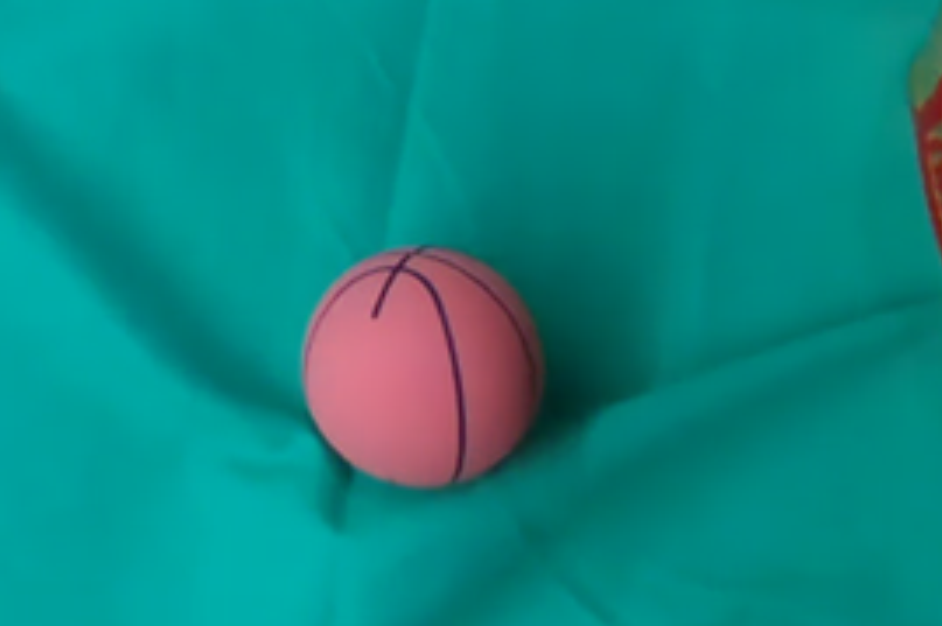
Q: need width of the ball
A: 6 centimetres
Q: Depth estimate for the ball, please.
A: 38 centimetres
